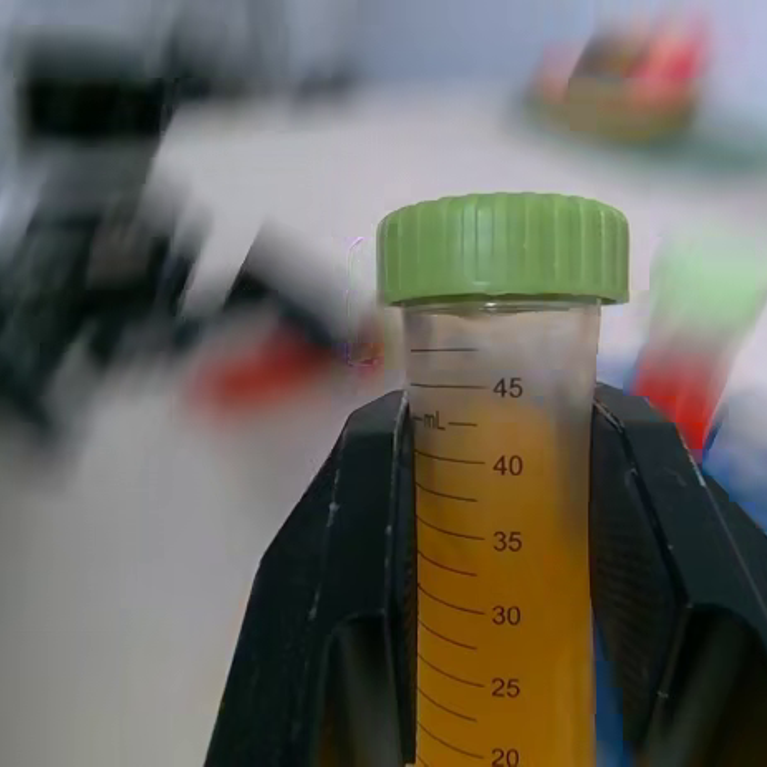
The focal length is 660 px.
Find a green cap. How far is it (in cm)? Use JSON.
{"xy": [494, 244], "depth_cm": 7.8}
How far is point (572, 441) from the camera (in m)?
0.09
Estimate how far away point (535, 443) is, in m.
0.08
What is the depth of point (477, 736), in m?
0.09
